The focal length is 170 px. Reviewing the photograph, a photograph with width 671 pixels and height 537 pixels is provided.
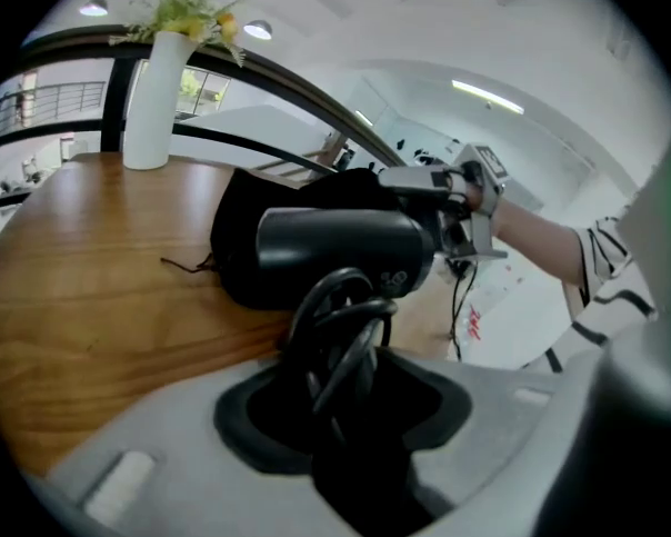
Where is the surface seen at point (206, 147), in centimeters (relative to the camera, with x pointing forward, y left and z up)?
(114.6, 123.2, 115.0)

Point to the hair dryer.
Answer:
(340,249)

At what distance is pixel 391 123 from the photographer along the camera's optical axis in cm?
311.4

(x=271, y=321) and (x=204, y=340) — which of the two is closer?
(x=204, y=340)

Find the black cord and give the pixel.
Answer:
[333, 319]

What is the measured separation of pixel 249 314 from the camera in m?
0.15

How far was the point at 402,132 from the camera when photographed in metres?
3.02

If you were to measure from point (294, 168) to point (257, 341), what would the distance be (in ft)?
7.81

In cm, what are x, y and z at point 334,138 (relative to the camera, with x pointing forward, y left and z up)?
(186.8, 0.9, 170.6)

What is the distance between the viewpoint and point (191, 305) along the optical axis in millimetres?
119

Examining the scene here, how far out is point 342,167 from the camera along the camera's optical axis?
3610 millimetres

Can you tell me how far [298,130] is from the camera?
5.451 feet

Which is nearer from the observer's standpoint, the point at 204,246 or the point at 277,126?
the point at 204,246

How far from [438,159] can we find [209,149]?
6.836 feet

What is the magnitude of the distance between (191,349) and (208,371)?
2.2 centimetres

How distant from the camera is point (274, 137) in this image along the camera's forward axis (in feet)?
5.07

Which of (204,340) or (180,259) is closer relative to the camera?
(204,340)

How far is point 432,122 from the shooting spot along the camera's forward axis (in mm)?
2557

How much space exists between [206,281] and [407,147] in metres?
4.28
